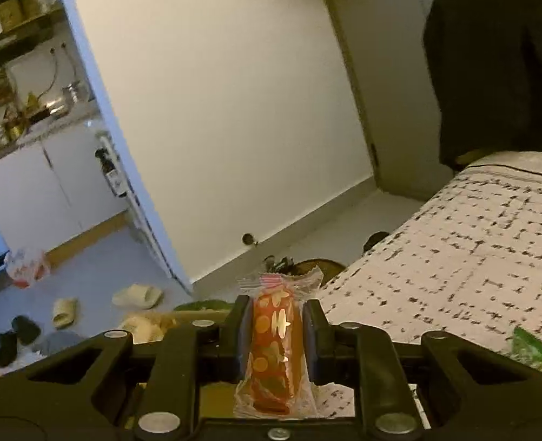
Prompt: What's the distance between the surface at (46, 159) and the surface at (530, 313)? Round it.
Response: 2.4 m.

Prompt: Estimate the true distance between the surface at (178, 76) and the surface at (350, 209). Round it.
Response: 0.9 m.

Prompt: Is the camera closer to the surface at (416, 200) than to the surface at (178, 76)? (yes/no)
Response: No.

